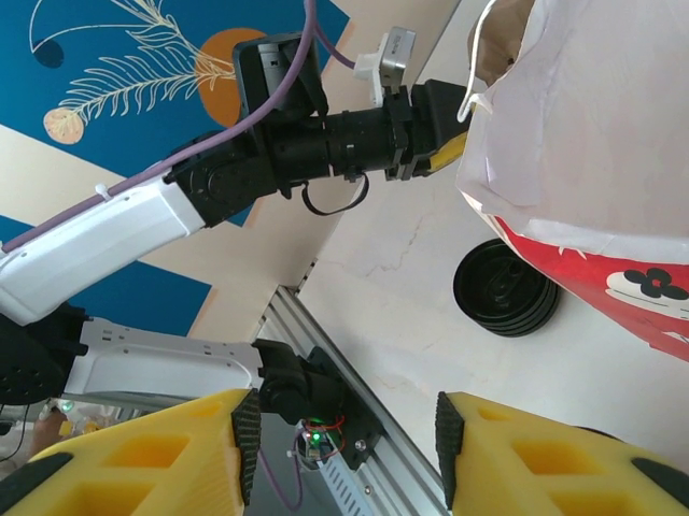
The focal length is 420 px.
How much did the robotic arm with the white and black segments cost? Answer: The cost of the robotic arm cannot be determined from the photo.
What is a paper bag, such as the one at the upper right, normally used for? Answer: A paper bag is normally used for holding and carrying items.
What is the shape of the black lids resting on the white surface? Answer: The black lids are round.
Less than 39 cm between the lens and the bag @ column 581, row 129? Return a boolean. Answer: true
